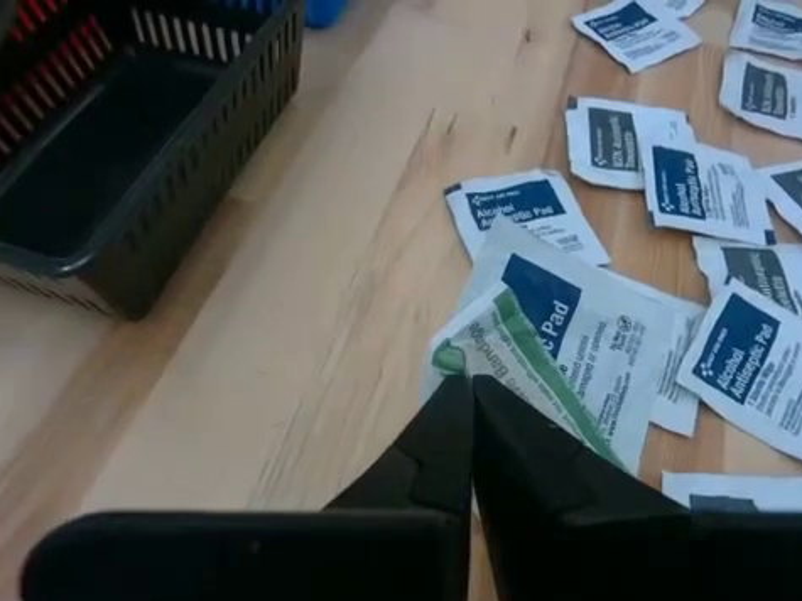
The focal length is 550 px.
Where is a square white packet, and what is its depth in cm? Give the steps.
Position in the image: (529, 196)
Opposite edges: (450, 212), (585, 217)
Size in pixels = √((585 − 450)² + (217 − 212)²) = 135 px
Actual size ≈ 5.2 cm
Distance from the camera = focal length × actual size / size in pixels = 550 × 5.2 / 135 = 21.2 cm
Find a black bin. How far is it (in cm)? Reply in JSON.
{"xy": [59, 191], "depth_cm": 20.7}
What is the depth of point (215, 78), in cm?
24.5
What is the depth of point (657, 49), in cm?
27.0
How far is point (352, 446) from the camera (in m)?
0.16
